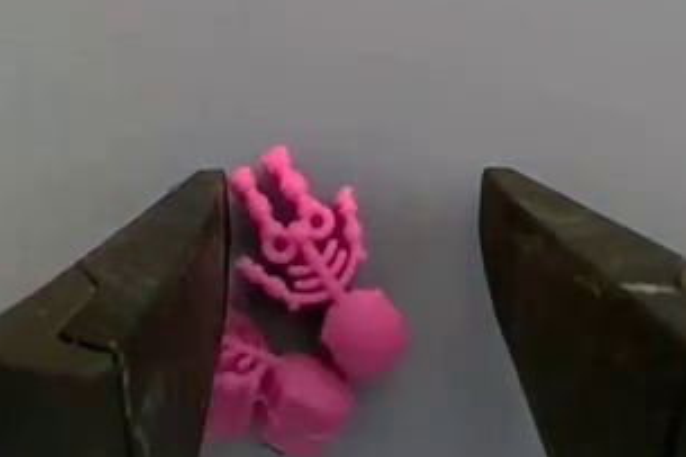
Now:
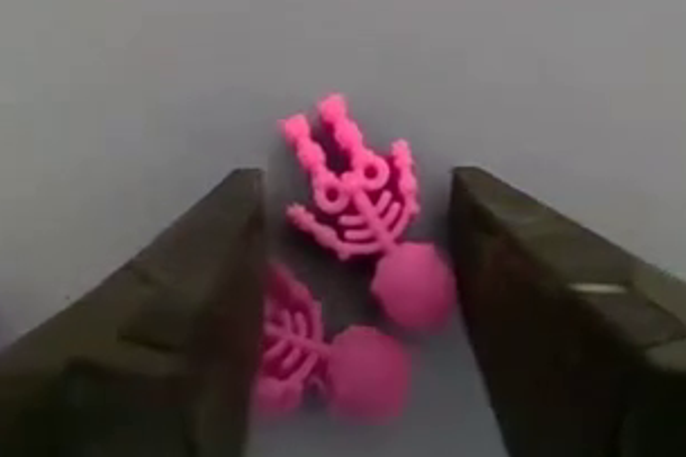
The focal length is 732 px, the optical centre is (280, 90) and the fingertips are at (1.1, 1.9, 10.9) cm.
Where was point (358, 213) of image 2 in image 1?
[306, 263]
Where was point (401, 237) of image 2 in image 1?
[349, 285]
